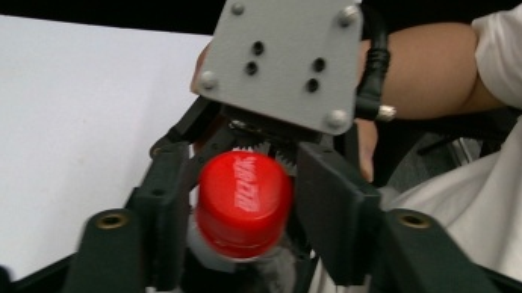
How broad is the red cap? (Unit: mm) A rough figure will do. Leave out the unit.
Answer:
27
